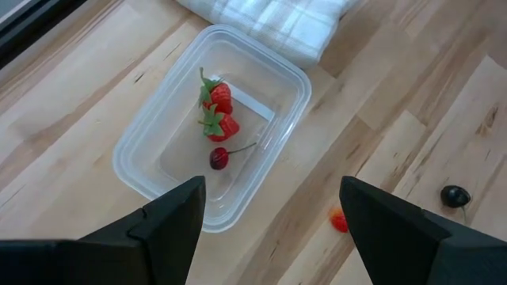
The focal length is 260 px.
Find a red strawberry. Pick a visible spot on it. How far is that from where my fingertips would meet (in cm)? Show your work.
Where the fingertips would meet: pixel (278, 189), depth ≈ 11.0 cm
Red strawberry: pixel (338, 220), depth ≈ 27.2 cm
Forward = object depth − fingertip depth = 27.2 − 11.0 = 16.2 cm
Right of the fingertips ≈ 7.9 cm
Down from the fingertips ≈ 6.1 cm
Total distance = √(forward² + right² + down²) = √(16.2² + 7.9² + 6.1²) = 19.0 cm
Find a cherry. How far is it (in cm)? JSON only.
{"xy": [219, 155], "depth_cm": 26.5}
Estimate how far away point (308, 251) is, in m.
0.271
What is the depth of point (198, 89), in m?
0.289
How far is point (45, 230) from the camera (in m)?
0.245
